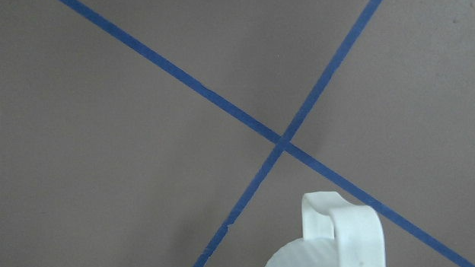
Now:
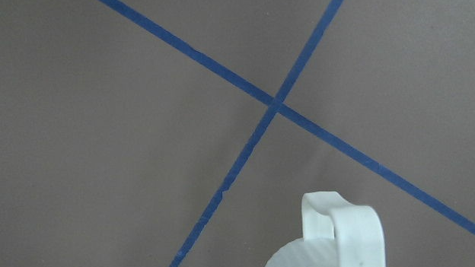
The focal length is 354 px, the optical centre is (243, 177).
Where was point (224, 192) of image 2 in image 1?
[229, 226]
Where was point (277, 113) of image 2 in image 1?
[284, 151]
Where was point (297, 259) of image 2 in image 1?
moved
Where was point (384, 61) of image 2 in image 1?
[390, 106]
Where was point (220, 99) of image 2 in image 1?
[228, 135]
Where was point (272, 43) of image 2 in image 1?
[282, 84]
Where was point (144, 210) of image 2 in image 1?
[149, 240]
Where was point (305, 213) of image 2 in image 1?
moved
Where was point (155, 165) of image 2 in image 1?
[163, 197]
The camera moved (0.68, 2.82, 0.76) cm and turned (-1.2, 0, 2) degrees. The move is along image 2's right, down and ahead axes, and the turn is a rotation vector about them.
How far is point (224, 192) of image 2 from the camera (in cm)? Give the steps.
In image 1: (229, 226)
Lens distortion: small
Corrected for the turn = (229, 226) rotated by (1.2, 0, -2) degrees = (231, 219)
Shift in y = 219 − 192 = 27 px
Pixels from centre = 219 − 177 = 42 px
Depth = (focal length × move down − pixels from centre × move ahead) / shift = (354 × 2.82 − 42 × 0.76) / 27 = (998.28 − 31.92) / 27 = 966.36 / 27 = 35.8 cm
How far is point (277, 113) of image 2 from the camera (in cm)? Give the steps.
In image 1: (284, 151)
Lens distortion: small
Corrected for the turn = (284, 151) rotated by (1.2, 0, -2) degrees = (283, 142)
Shift in y = 142 − 113 = 29 px
Pixels from centre = 142 − 177 = -35 px
Depth = (focal length × move down − pixels from centre × move ahead) / shift = (354 × 2.82 − (-35) × 0.76) / 29 = (998.28 − (-26.6)) / 29 = 1024.88 / 29 = 35.3 cm
